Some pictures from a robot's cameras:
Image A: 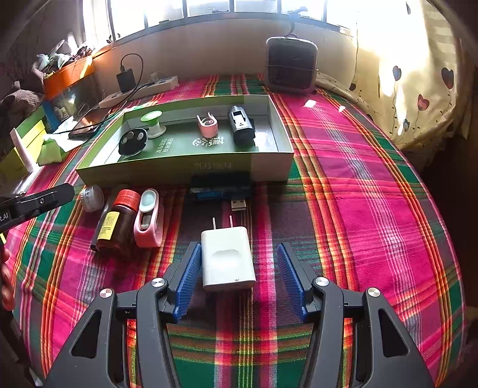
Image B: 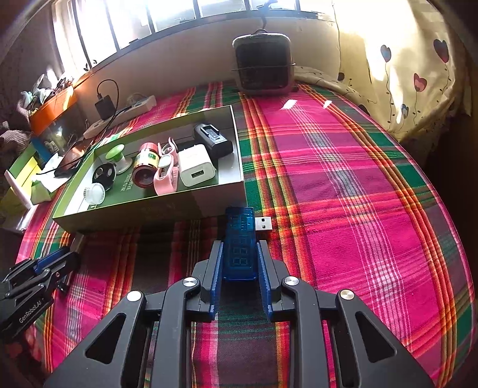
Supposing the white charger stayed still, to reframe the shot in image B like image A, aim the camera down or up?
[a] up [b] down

a

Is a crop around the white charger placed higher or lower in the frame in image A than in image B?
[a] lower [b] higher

a

